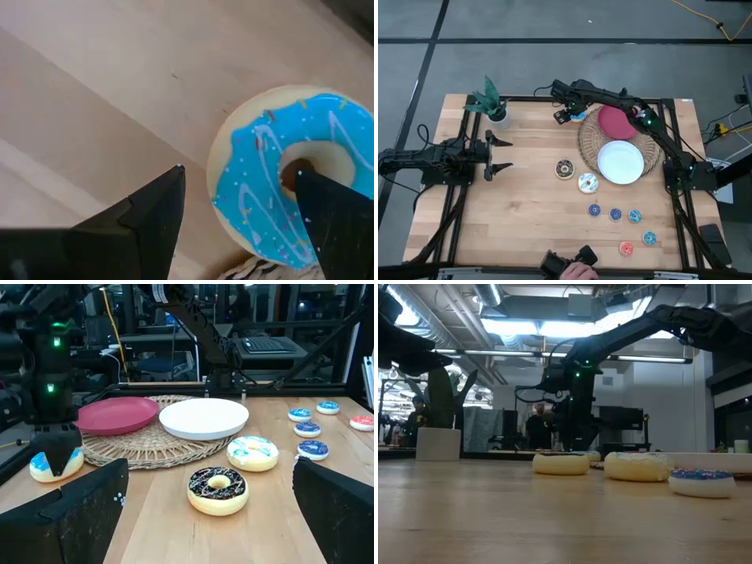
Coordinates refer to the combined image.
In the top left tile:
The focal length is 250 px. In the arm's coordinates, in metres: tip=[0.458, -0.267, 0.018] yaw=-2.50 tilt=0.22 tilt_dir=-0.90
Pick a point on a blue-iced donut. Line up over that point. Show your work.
Blue-iced donut: at (261, 167)
Going straight down, the gripper lands at: (244, 181)
Gap right in the image ≈ 0.007 m
Gap up in the image ≈ 0.007 m
Image right, in the arm's axes = (cos(yaw), sin(yaw)) = (cos(-2.50), sin(-2.50)) = (-0.801, -0.598)
Image up, in the arm's axes = (-sin(yaw), cos(yaw)) = (0.598, -0.801)
Move = gap right × image right + gap up × image up = 0.007 × (-0.801, -0.598) + 0.007 × (0.598, -0.801) = (-0.001, -0.010) m
Target = tip + move = (0.458, -0.267) + (-0.001, -0.010) = (0.457, -0.277) m
Distance to move = √((-0.001)² + (-0.010)²) = 0.010 m
Lined up before the move (within 0.02 m)? 0.010 < 0.02, so yes
